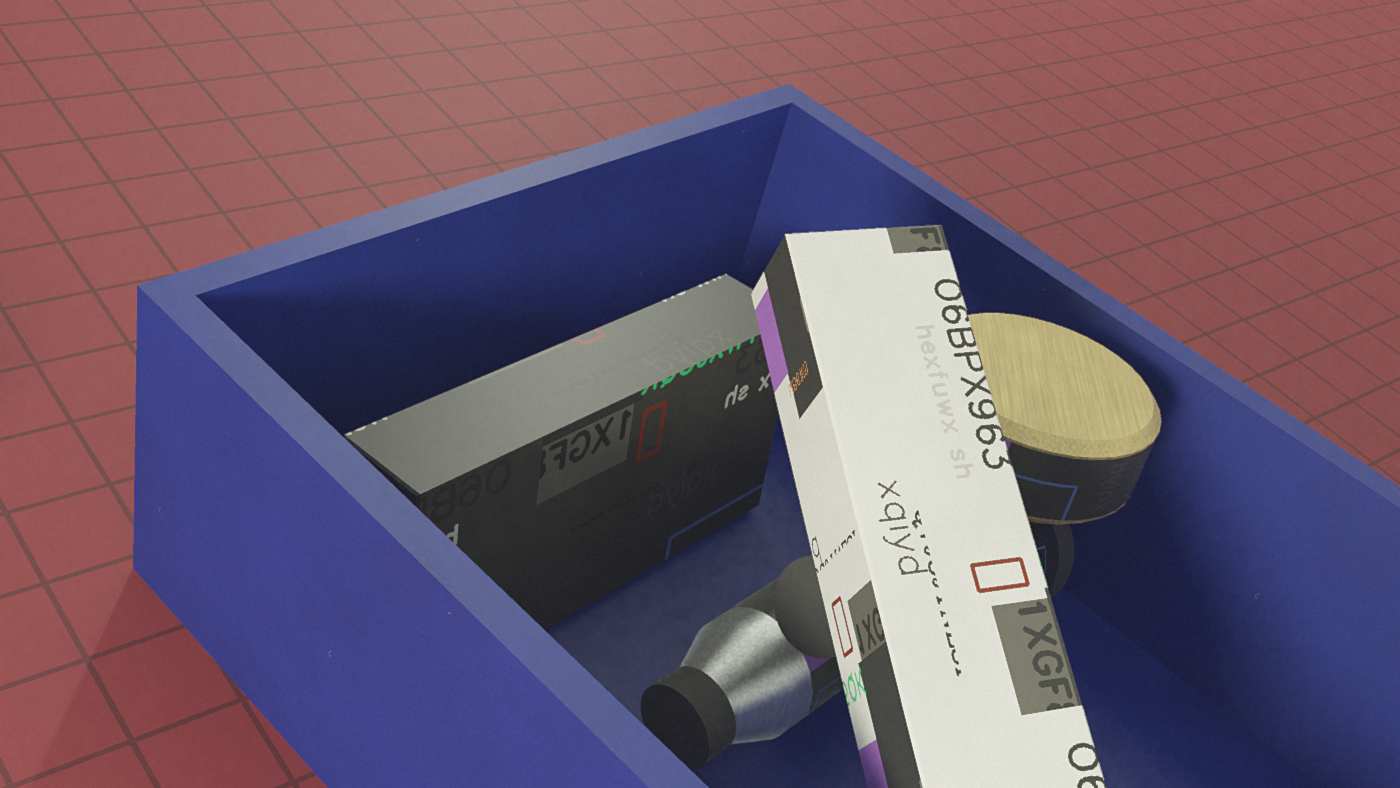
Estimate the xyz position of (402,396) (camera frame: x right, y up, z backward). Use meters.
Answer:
(-0.107, -0.001, -0.557)

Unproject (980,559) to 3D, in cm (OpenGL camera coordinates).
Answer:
(7.4, -4.4, -40.8)

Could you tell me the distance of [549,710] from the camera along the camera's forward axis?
374mm

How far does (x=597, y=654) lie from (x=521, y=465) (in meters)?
0.094

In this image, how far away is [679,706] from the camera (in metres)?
0.487

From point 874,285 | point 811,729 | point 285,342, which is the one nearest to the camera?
point 874,285

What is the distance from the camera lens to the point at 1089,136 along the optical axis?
37.78 inches

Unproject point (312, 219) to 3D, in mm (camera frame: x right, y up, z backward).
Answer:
(-176, 79, -698)

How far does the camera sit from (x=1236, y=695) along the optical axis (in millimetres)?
584

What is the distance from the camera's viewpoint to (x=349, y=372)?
20.71 inches

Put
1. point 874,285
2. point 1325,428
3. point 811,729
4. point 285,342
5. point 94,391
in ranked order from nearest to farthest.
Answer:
point 874,285
point 285,342
point 811,729
point 94,391
point 1325,428

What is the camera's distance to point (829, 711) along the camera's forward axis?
54.3 cm

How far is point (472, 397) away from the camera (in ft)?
1.608

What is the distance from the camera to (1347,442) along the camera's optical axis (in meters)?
0.762

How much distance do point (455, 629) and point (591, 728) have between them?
0.160 feet

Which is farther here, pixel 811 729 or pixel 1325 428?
pixel 1325 428

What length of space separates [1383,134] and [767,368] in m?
0.704

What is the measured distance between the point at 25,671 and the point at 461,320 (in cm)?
18.4

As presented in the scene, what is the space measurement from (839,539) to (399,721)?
13.2 cm

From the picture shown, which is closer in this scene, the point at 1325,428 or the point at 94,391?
the point at 94,391

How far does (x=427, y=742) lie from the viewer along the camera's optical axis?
1.382 ft

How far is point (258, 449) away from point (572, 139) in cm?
40.8

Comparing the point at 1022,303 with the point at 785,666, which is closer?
the point at 785,666
